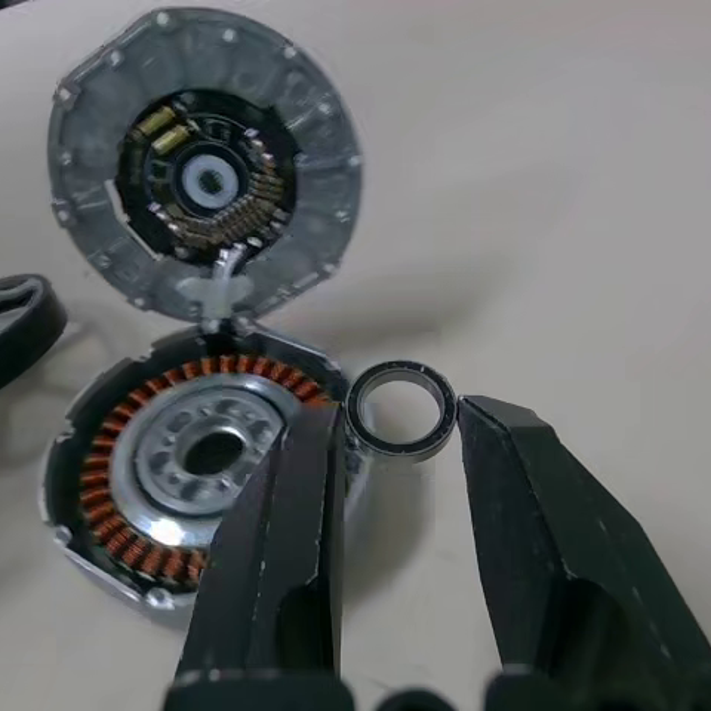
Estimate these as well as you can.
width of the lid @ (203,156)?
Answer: approx. 8.9 centimeters
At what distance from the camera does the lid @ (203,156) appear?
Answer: approx. 17.0 centimeters
